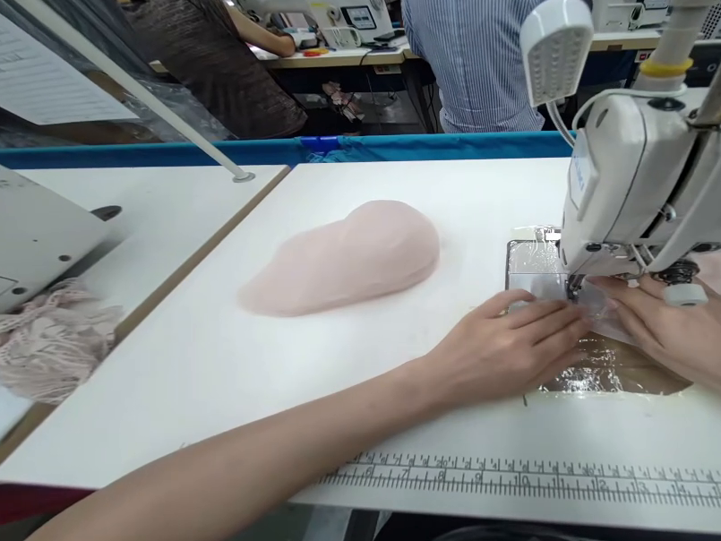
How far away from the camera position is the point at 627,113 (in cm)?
7.4

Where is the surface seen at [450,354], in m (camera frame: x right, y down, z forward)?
(0.061, 0.081, 0.203)

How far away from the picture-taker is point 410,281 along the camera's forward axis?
0.303m

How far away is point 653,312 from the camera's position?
0.143 m

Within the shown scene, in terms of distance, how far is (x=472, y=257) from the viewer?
0.309 meters

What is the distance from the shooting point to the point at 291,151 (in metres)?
0.686

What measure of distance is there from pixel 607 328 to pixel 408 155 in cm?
55.8

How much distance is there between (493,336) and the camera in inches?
7.23

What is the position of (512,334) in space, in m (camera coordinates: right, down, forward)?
(0.099, 0.060, 0.178)

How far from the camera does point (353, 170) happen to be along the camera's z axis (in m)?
0.517

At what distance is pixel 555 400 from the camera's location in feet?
0.613

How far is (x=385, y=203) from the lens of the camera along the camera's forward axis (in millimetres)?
351

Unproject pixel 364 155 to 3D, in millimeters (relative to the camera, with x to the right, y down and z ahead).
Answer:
(10, -317, 645)
